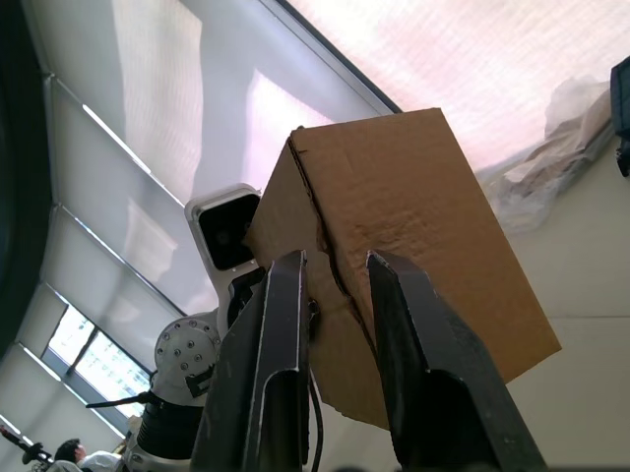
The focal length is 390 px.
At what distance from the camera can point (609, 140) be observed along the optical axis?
1.648 feet

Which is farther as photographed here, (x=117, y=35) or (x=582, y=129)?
(x=117, y=35)

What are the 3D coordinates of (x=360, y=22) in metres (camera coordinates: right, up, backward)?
(0.111, 0.499, -0.910)

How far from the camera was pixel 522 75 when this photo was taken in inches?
30.39

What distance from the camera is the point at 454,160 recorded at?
13.2 cm

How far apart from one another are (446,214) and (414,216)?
0.037 ft

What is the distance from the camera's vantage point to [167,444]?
288 millimetres

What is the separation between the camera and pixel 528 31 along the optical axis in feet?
2.342

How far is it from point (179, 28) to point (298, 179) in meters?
1.174

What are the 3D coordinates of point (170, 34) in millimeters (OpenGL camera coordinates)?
(-414, 572, -1108)

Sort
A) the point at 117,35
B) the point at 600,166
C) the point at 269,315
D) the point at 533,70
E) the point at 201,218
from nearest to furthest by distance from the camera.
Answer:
the point at 269,315 < the point at 201,218 < the point at 600,166 < the point at 533,70 < the point at 117,35

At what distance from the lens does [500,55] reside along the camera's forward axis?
2.536 feet

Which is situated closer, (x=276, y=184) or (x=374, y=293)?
(x=374, y=293)

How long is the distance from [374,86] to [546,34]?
0.405 metres

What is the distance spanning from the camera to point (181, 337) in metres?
0.294

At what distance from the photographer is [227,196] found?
241 mm

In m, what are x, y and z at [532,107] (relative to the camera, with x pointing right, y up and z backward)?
(0.459, 0.263, -0.805)

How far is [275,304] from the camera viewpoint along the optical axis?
7.3cm

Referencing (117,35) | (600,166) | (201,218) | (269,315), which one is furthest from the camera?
(117,35)

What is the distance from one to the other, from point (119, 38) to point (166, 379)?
126.9cm

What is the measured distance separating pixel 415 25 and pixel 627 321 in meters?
0.763
